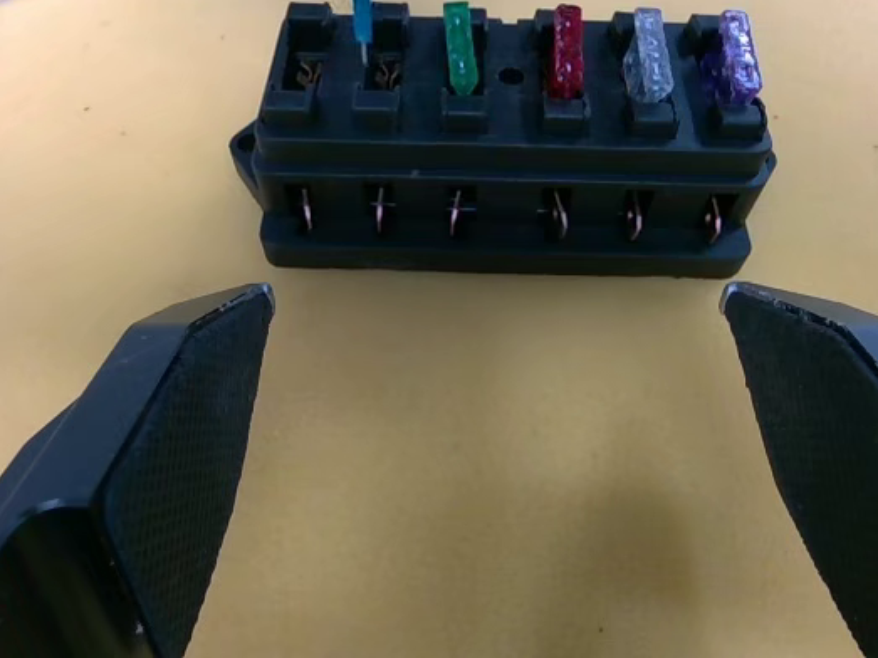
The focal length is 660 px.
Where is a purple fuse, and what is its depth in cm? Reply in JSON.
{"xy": [729, 62], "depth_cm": 11.7}
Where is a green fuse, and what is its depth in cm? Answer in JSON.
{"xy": [457, 12], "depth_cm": 12.1}
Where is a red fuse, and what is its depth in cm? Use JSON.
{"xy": [568, 71], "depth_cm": 11.6}
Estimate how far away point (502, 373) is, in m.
0.119
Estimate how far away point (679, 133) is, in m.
0.116
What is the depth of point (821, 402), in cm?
7.5
